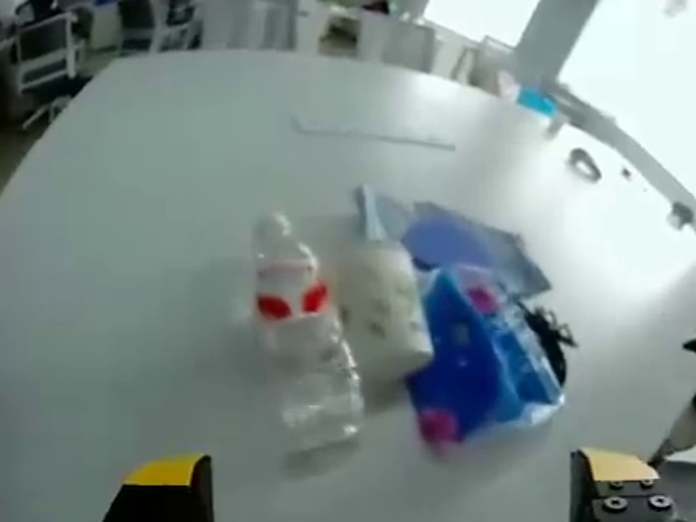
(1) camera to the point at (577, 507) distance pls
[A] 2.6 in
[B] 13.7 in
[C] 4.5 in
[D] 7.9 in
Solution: [A]
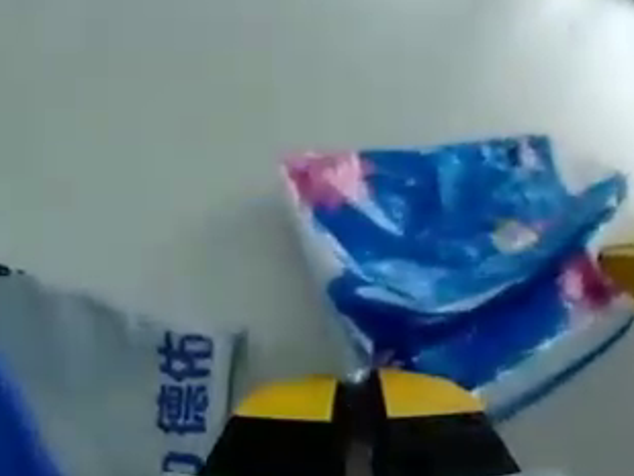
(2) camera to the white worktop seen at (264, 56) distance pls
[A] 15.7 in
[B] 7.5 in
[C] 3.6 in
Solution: [B]
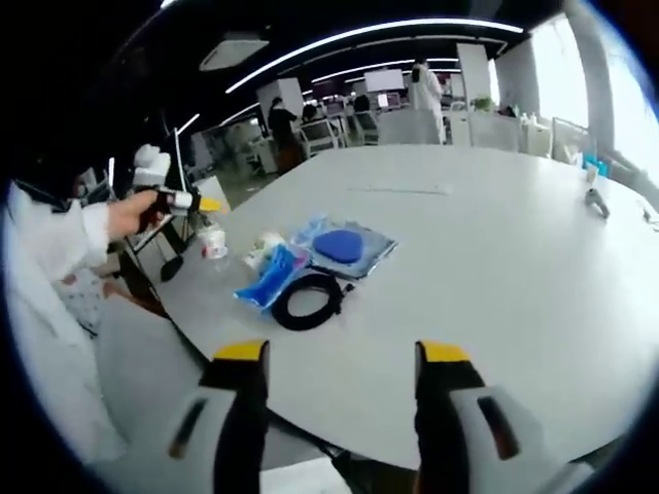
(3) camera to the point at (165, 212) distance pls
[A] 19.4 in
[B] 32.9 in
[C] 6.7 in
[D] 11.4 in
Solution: [D]
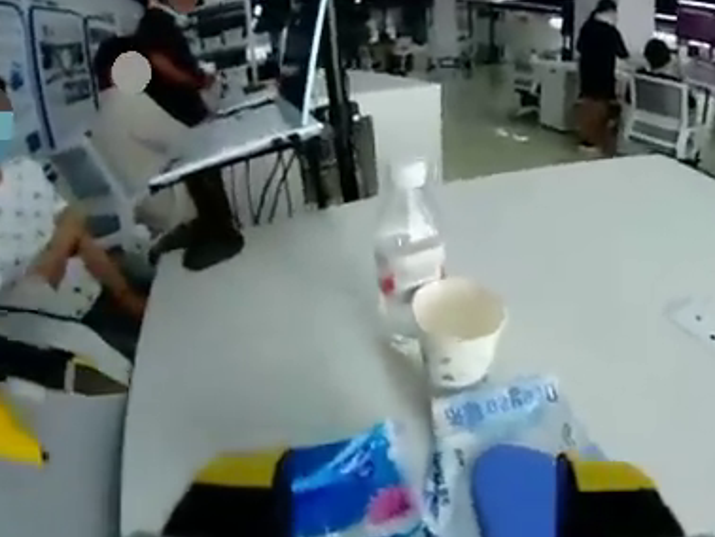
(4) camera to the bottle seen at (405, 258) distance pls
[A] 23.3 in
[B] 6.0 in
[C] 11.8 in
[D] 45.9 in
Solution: [C]
